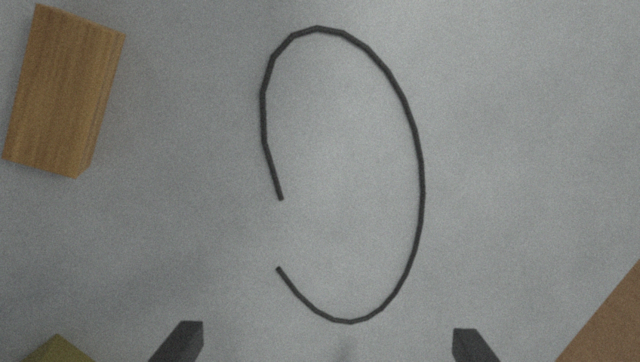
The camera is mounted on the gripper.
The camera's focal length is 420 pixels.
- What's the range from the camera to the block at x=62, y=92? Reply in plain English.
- Roughly 24.2 centimetres from the viewpoint.
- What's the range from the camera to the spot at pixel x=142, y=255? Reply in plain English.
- Roughly 31.5 centimetres from the viewpoint.
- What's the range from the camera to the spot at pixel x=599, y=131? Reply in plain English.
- Roughly 36.8 centimetres from the viewpoint.
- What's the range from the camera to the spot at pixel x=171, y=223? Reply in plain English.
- Roughly 31.3 centimetres from the viewpoint.
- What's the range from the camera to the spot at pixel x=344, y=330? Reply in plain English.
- Roughly 37.6 centimetres from the viewpoint.
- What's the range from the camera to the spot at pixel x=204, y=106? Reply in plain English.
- Roughly 29.2 centimetres from the viewpoint.
